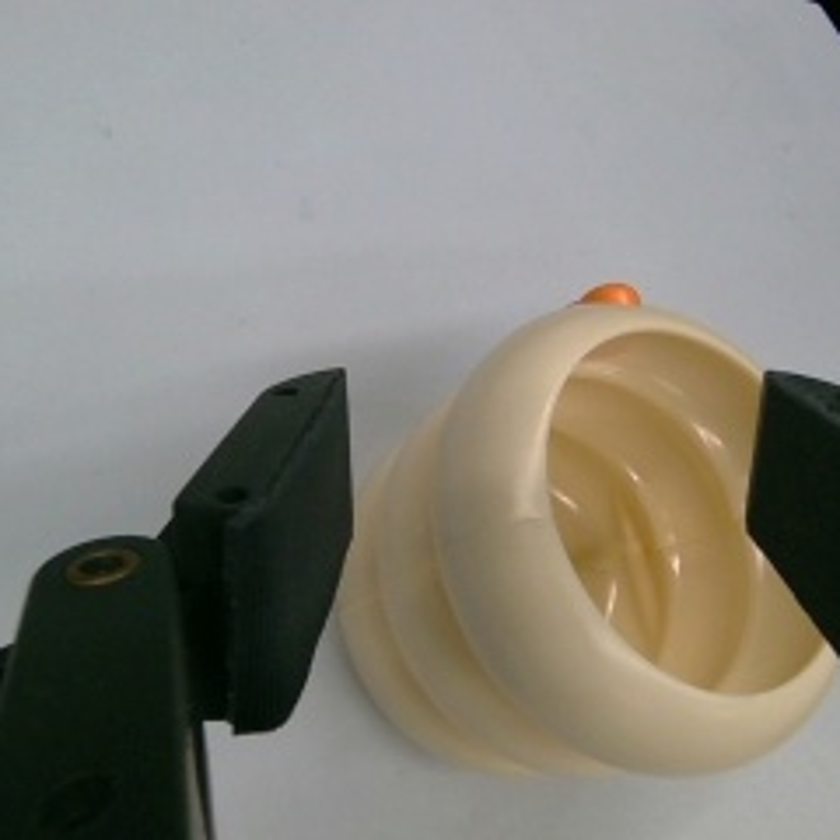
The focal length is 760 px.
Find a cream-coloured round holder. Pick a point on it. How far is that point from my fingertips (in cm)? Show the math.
Where the fingertips would meet: at (569, 463), depth ≈ 11.2 cm
Cream-coloured round holder: at (579, 635), depth ≈ 13.2 cm
Forward = object depth − fingertip depth = 13.2 − 11.2 = 2.0 cm
Right of the fingertips ≈ 0.4 cm
Down from the fingertips ≈ 3.1 cm
Straight-line distance = √(forward² + right² + down²) = √(2.0² + 0.4² + 3.1²) = 3.7 cm
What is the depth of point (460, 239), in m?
0.285
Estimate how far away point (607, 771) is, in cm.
17.1
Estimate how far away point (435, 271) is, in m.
0.274
